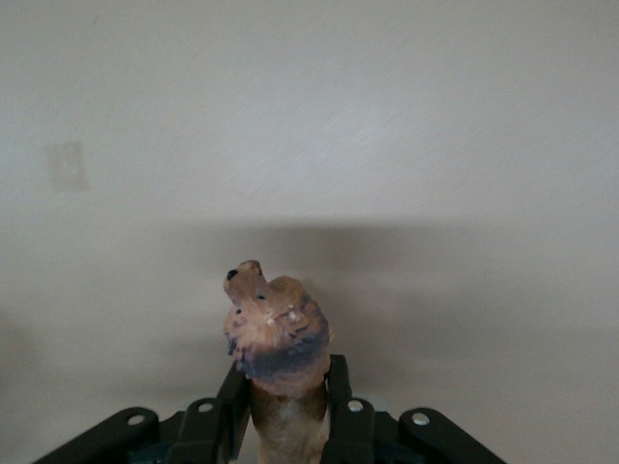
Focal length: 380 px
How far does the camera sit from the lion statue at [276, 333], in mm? Approx. 112 mm
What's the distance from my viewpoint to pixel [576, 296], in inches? Approx. 8.7 in
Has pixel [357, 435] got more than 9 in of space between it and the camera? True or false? False
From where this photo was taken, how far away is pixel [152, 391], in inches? Approx. 9.4 in
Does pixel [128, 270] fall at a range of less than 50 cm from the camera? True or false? True
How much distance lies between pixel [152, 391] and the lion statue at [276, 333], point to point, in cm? Approx. 17.0 cm
